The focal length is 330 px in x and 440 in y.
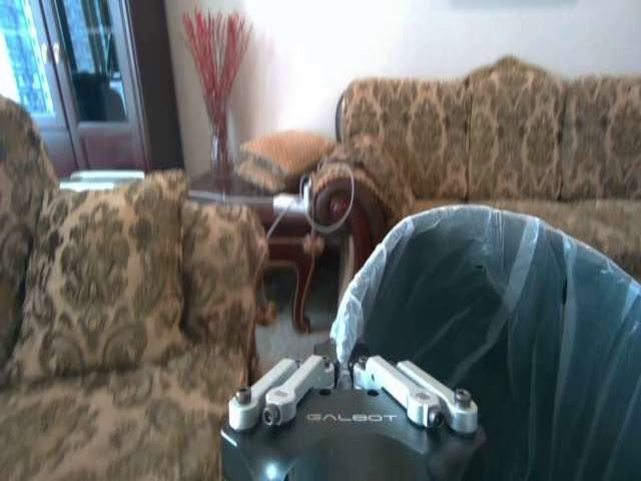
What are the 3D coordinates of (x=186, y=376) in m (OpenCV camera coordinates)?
(-0.341, 0.248, 0.790)

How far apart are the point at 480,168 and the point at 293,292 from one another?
1218 millimetres

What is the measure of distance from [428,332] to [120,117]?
2.247 meters

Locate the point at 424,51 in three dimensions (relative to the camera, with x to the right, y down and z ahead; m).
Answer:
(0.632, -0.917, 2.102)

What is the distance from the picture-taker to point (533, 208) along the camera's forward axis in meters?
1.675

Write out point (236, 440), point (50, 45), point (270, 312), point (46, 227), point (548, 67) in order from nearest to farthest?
point (236, 440) < point (46, 227) < point (270, 312) < point (50, 45) < point (548, 67)

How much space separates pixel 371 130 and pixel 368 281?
180.0 centimetres

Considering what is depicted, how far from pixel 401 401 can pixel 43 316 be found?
101.4 centimetres

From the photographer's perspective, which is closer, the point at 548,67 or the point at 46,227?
the point at 46,227

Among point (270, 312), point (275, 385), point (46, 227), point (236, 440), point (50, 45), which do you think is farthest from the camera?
point (50, 45)

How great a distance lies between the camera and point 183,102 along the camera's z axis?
2273mm

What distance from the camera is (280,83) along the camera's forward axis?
7.220 feet

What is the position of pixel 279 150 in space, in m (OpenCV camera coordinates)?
(-0.259, -0.380, 1.828)

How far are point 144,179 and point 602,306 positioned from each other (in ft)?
3.310

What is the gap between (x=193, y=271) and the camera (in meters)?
0.936

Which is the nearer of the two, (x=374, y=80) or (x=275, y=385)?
(x=275, y=385)

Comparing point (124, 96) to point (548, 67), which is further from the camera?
point (548, 67)

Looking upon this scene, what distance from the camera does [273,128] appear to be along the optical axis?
227.1 centimetres

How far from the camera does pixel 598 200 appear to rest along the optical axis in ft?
6.098

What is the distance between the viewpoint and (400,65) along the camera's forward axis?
6.987 ft

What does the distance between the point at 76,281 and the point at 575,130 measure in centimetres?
238.6

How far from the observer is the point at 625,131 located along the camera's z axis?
1.824 metres

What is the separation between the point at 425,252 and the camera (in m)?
0.237
